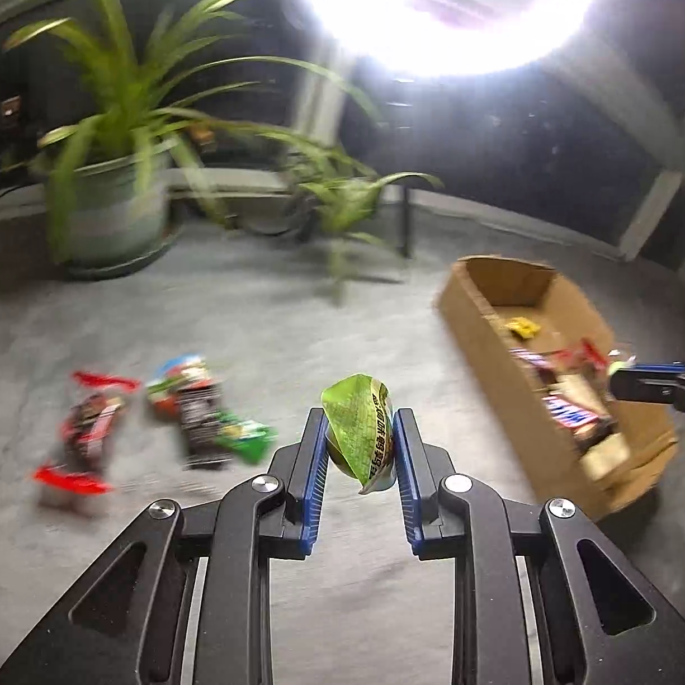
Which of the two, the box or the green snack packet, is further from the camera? The box.
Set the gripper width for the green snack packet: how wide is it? 2.0 centimetres.
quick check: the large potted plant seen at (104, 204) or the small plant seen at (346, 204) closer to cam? The large potted plant.
